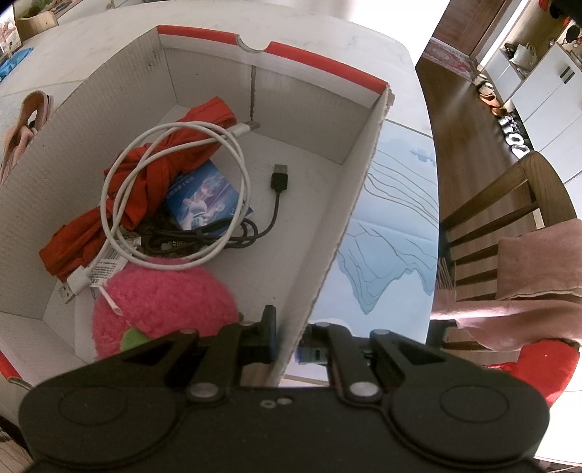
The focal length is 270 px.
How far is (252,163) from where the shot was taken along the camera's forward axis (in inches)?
9.47

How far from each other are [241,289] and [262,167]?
0.364 feet

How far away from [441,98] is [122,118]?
7.288 feet

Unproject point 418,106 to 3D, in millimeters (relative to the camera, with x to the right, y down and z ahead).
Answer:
(178, -190, 289)

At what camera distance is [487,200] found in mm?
587

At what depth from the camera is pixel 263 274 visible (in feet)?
0.684

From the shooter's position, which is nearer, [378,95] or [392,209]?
[378,95]

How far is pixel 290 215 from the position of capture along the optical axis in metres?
0.226

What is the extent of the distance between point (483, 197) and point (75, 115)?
83.9cm

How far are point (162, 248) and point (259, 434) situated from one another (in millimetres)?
167

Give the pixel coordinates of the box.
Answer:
(349, 204)

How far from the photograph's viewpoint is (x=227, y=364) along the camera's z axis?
0.230ft

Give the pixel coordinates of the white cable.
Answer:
(175,193)

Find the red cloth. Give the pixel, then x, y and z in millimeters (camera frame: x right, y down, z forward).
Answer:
[146, 182], at (-93, -48, 167)

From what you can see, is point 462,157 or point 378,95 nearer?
point 378,95

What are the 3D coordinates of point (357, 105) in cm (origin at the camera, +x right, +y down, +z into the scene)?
(6.0, -11.7, 19.0)

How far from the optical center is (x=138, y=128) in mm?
224

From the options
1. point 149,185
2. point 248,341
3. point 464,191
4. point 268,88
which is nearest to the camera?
point 248,341

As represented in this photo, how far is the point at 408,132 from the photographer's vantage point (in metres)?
0.270

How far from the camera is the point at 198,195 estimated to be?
19.5 cm
